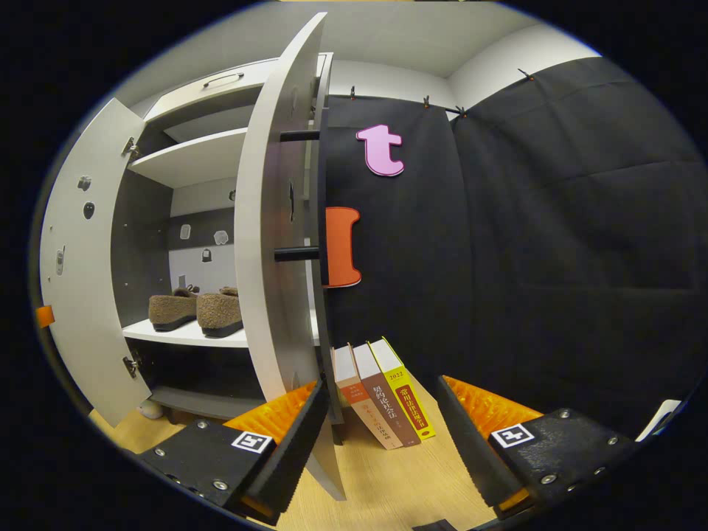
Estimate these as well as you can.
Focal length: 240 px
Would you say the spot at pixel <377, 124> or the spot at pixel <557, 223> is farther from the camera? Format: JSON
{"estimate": "spot at pixel <377, 124>"}
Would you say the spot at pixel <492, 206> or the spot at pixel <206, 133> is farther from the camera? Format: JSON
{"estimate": "spot at pixel <492, 206>"}
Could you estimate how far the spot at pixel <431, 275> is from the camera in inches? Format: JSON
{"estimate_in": 32.8}
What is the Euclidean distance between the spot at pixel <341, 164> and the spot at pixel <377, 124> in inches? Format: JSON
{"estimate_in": 12.1}
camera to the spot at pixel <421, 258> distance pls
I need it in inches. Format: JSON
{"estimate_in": 32.9}
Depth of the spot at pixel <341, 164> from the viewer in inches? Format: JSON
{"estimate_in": 33.5}
